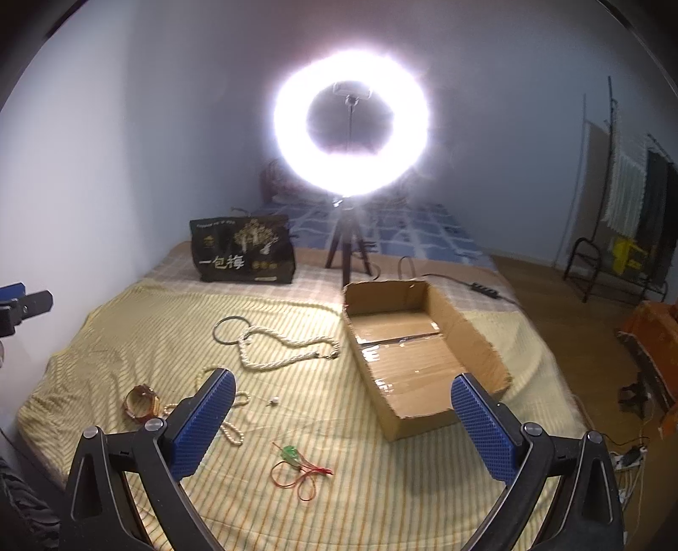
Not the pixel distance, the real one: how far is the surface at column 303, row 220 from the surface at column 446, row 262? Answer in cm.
59.1 cm
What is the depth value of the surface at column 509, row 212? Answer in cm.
157.3 cm
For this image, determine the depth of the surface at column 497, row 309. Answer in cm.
50.4 cm
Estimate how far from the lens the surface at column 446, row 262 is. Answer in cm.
70.7 cm
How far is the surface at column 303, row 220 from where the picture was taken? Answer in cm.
101.9 cm
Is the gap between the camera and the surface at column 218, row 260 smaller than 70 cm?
yes
